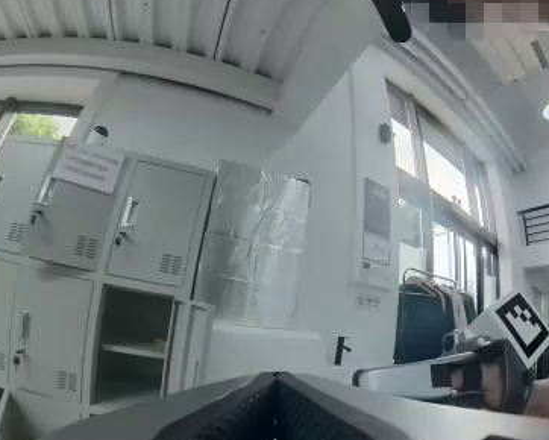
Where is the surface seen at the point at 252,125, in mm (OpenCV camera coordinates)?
(-149, -663, 1568)

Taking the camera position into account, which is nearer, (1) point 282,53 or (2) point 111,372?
(2) point 111,372

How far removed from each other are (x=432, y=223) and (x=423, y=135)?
63.32 inches

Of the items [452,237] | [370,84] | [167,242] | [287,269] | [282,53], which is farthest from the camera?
[452,237]

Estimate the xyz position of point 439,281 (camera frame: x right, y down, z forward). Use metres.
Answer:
(1.783, 0.605, 2.106)

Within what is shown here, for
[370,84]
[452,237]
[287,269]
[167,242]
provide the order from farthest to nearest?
[452,237] > [370,84] > [287,269] > [167,242]

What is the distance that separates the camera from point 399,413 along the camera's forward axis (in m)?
0.054

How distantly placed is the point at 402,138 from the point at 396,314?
2.399 metres

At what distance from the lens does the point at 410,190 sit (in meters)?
2.557

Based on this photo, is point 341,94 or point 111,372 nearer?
point 111,372

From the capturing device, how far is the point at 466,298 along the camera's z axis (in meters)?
1.775

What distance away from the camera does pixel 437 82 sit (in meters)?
3.194

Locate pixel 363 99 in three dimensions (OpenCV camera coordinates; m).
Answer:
(0.905, -1.268, 2.220)

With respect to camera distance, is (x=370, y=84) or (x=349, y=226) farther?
(x=370, y=84)

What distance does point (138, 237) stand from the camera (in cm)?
71.0

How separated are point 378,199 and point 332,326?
110.8cm

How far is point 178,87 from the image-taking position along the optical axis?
4.781 ft

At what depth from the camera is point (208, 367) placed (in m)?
0.620

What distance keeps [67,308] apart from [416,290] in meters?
2.234

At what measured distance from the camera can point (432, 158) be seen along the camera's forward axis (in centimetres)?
318.8

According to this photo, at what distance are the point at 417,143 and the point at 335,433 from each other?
12.196ft

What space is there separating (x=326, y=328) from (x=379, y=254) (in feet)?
2.413

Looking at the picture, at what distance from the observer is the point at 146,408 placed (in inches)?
2.33
